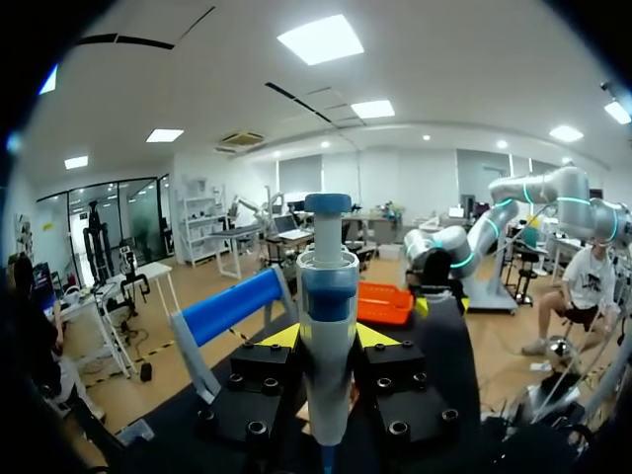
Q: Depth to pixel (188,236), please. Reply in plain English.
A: The camera is separated from pixel (188,236) by 376 centimeters.
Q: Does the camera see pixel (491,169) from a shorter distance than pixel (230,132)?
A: yes
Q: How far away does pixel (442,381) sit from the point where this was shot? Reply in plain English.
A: The depth of pixel (442,381) is 39 centimeters.
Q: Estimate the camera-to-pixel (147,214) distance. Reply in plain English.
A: The distance between the lens and pixel (147,214) is 405 centimeters.
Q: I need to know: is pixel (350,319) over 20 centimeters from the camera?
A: no
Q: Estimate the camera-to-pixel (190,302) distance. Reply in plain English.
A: The range from the camera to pixel (190,302) is 236 centimeters.
